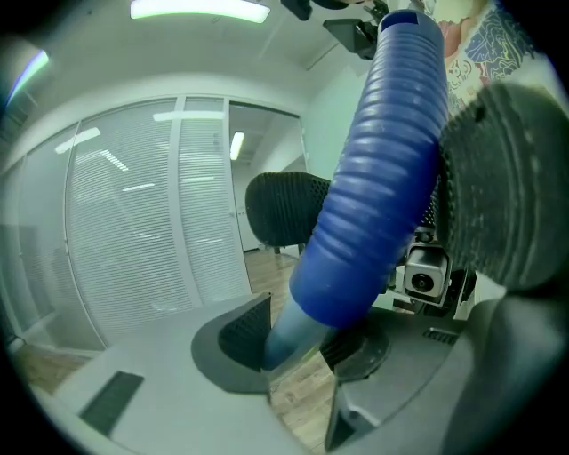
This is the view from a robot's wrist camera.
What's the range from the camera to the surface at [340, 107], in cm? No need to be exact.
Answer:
100 centimeters, roughly.
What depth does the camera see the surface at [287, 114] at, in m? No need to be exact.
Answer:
It's 1.45 meters away.
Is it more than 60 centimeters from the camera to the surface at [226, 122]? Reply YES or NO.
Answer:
YES
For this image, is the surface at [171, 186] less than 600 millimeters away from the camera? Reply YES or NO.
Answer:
NO
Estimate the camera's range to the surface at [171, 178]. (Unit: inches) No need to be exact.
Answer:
About 34 inches.
